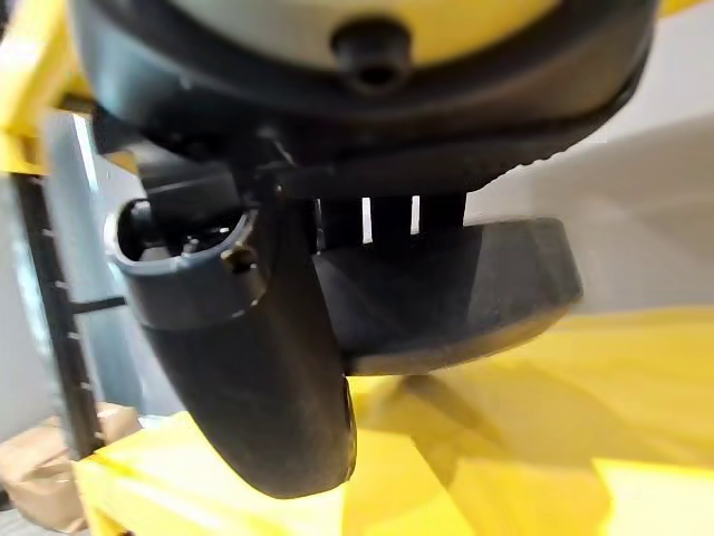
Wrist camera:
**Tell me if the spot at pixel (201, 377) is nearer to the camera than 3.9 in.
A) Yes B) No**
A

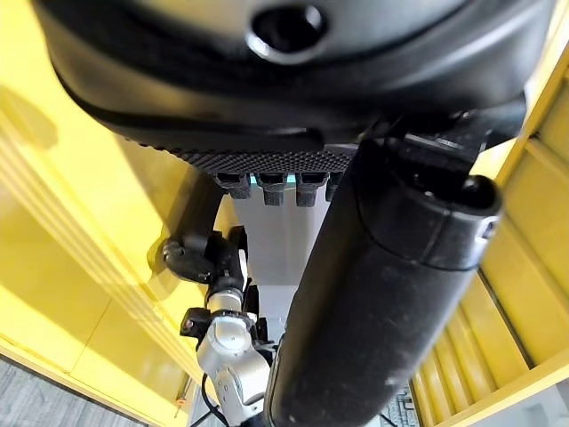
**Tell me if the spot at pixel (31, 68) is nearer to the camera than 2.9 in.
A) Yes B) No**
B

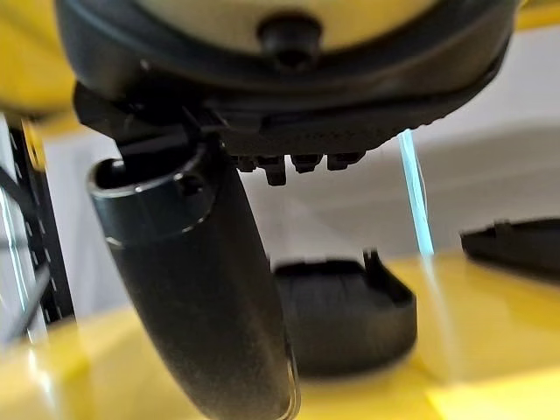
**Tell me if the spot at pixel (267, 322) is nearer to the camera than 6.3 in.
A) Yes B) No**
A

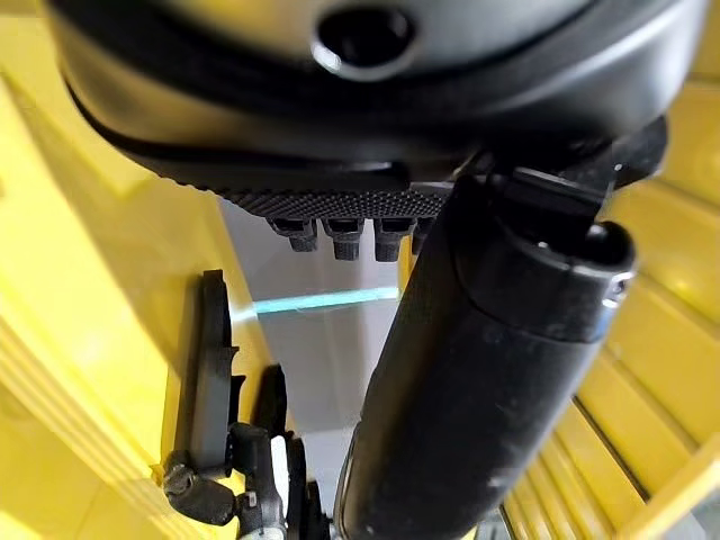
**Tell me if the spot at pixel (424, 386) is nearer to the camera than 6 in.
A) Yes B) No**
A

